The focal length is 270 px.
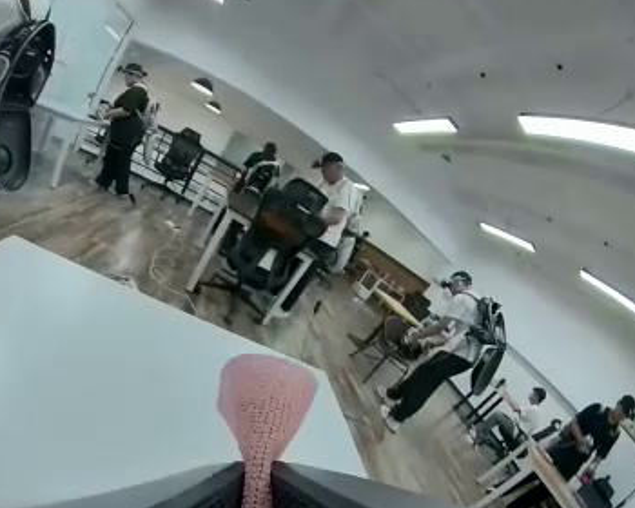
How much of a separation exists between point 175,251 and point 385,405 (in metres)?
2.580

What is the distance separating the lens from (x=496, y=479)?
2510 mm

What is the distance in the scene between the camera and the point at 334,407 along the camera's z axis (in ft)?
1.380

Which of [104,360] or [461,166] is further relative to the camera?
[461,166]

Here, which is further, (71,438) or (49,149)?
(49,149)

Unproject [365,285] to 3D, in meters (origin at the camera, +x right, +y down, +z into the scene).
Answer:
(1.097, 0.694, 6.317)

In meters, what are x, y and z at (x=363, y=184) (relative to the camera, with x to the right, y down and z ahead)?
(0.875, -1.323, 5.396)

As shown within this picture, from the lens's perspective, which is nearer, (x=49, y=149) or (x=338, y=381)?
(x=338, y=381)

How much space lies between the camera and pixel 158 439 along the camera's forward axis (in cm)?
18.6

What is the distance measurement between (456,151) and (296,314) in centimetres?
379.1

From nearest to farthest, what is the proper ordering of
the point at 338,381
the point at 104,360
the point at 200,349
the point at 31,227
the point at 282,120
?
1. the point at 104,360
2. the point at 200,349
3. the point at 31,227
4. the point at 338,381
5. the point at 282,120

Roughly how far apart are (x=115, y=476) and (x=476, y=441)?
478.3 centimetres

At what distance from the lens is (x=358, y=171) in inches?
203.86

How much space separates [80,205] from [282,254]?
6.663 feet

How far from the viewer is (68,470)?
109mm

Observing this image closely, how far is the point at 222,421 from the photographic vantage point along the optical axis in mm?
253

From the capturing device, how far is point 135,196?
3.211 metres

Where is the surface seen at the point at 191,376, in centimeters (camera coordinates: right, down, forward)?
(-15.2, 14.4, 28.6)

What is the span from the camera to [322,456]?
0.299 metres

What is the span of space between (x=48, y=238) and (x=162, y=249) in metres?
1.034

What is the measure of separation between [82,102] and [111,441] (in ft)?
13.121

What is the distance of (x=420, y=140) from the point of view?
494.5cm

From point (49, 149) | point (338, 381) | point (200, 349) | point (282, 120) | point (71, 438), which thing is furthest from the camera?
point (282, 120)
